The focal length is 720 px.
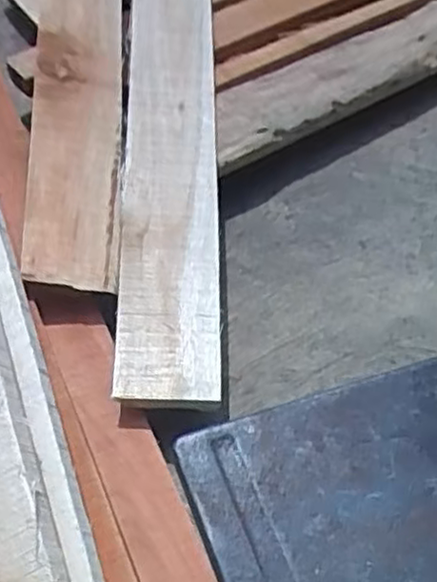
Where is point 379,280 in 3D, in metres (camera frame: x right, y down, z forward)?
(0.173, -0.009, 0.791)

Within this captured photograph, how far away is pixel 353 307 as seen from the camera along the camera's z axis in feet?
2.536

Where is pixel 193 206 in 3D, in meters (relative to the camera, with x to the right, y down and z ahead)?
(-0.026, -0.083, 0.755)

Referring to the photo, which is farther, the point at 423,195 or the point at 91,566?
the point at 423,195

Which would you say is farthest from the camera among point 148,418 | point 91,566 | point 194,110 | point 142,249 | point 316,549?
point 194,110

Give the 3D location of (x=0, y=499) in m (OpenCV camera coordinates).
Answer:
(-0.149, 0.142, 0.468)

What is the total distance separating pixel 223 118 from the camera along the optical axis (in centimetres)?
84.3

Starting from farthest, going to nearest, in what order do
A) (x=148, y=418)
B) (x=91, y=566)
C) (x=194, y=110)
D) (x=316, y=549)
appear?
(x=194, y=110) → (x=148, y=418) → (x=91, y=566) → (x=316, y=549)

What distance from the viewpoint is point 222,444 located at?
416 mm

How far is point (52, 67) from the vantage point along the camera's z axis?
82.1 cm

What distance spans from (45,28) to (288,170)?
1.041 ft

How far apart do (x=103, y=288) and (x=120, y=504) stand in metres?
0.212

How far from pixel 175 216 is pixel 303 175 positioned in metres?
0.200

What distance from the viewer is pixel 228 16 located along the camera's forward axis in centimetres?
94.6

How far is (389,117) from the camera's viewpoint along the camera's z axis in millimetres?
910

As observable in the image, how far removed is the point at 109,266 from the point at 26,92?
11.38 inches

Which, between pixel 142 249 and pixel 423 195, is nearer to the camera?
pixel 142 249

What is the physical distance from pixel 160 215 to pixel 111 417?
0.713 feet

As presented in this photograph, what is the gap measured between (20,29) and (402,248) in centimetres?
58.6

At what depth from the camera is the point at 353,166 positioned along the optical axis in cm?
88.8

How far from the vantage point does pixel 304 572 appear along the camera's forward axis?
37.3 cm

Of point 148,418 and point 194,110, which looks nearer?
point 148,418

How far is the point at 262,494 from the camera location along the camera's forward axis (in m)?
0.398
